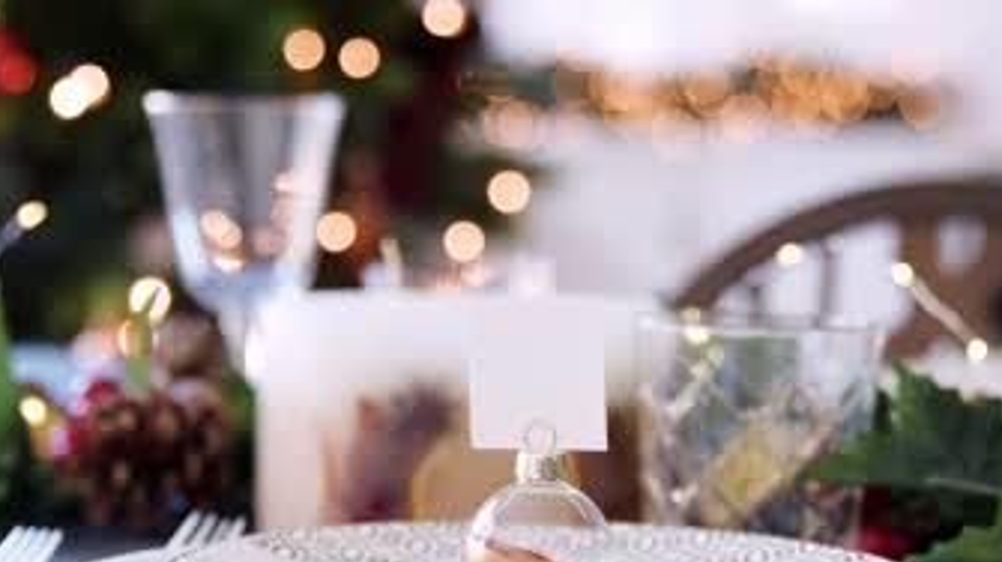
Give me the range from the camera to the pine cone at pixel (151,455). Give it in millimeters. 1204
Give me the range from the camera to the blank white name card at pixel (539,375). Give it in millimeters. 930
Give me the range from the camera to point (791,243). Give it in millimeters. 1626
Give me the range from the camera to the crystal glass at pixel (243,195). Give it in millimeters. 1372
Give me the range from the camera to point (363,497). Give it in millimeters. 1125
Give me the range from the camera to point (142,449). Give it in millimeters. 1201
